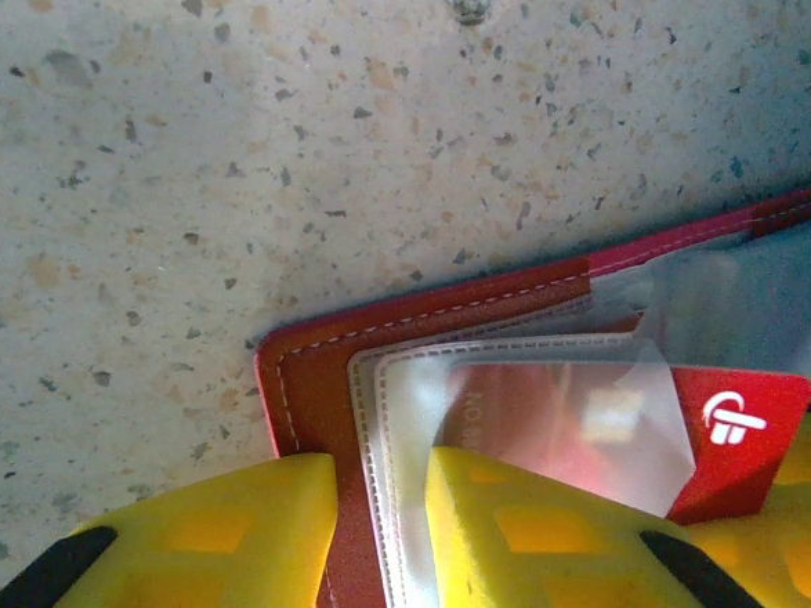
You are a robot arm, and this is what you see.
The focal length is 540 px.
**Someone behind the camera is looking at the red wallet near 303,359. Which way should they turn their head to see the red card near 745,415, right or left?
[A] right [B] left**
[A] right

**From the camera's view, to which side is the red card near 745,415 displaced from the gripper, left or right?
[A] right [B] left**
[A] right

